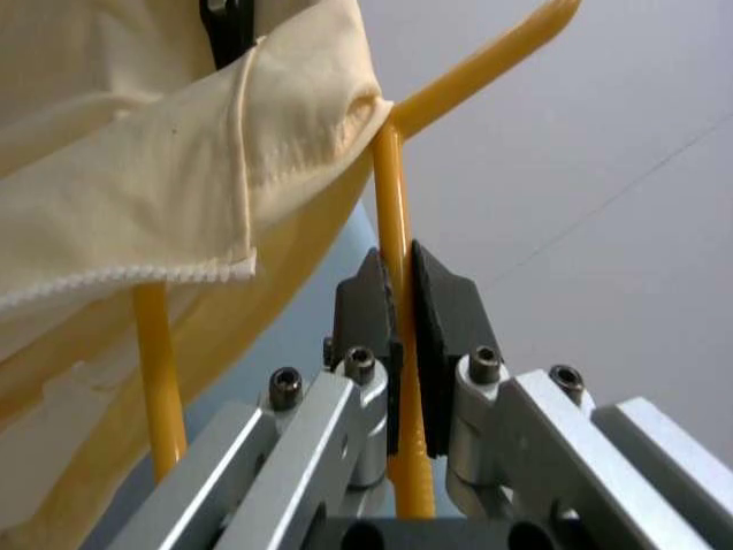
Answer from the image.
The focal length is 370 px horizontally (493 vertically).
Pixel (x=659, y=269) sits 0.554 metres from the camera.
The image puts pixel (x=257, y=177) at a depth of 0.129 metres.
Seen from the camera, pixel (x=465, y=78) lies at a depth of 0.142 metres.
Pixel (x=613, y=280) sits 0.575 metres from the camera.
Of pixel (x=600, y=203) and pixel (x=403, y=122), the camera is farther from pixel (x=600, y=203).
